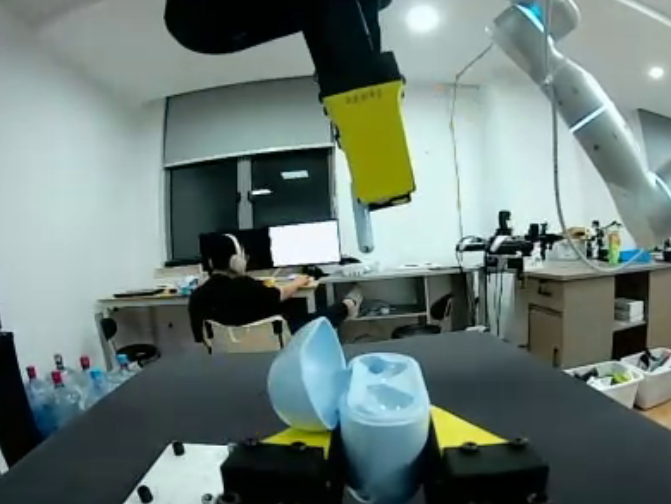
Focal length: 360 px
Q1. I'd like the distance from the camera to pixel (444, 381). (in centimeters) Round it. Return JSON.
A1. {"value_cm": 45}

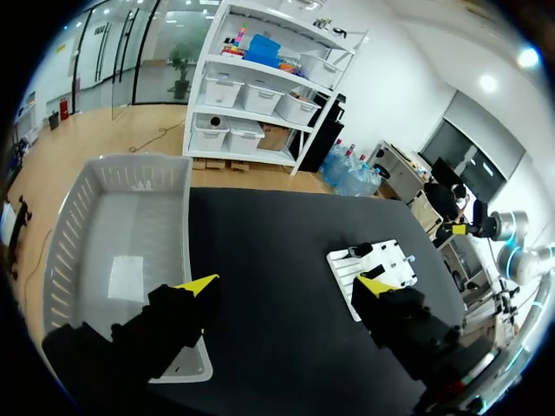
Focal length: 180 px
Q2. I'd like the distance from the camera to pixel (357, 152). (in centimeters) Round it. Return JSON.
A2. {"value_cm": 250}

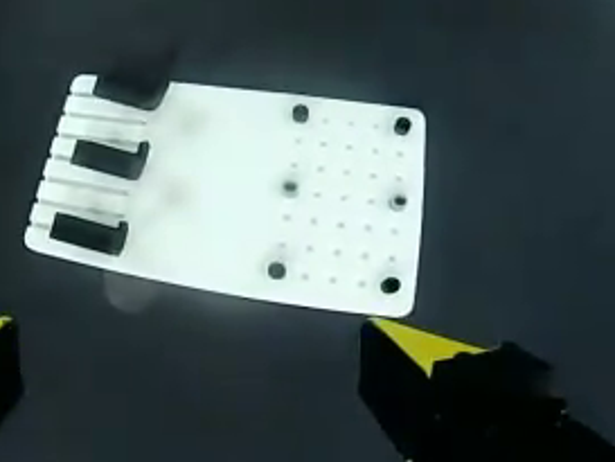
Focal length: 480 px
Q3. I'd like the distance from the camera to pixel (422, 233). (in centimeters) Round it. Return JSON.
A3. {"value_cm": 35}

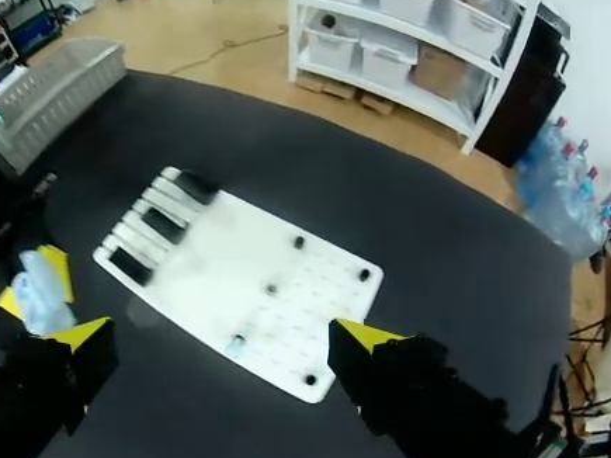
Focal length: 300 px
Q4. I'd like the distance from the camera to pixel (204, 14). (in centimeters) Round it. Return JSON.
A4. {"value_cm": 214}

